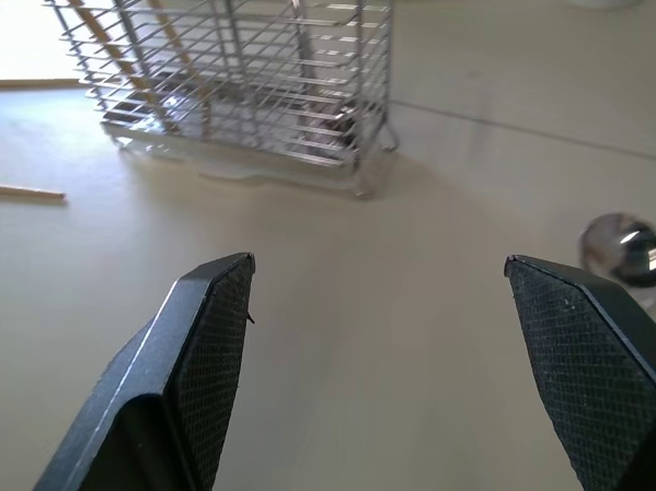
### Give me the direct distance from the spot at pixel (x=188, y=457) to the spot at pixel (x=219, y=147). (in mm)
274 millimeters

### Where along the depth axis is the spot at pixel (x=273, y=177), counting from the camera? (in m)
Its depth is about 0.289 meters.

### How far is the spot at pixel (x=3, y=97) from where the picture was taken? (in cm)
Its depth is about 41.3 centimeters.

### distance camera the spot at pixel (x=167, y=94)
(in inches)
The camera is 11.9 inches from the spot at pixel (x=167, y=94).

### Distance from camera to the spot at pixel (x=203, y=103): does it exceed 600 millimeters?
No.

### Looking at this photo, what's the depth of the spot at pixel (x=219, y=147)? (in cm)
Around 30.9 centimeters.

